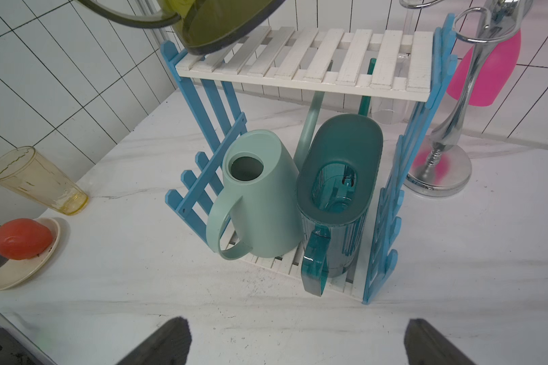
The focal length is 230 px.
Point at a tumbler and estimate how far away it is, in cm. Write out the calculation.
Position in the image: (39, 181)
Opposite edges: (31, 199), (50, 161)
Apparent size = sqrt((50 - 31)**2 + (199 - 161)**2) = 42 px
Physical size ~ 8.3 cm
Distance from the camera = focal length * physical size / apparent size = 230 * 8.3 / 42 = 45.5 cm
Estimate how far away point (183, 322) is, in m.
0.089
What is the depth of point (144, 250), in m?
0.462
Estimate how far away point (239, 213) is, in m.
0.318
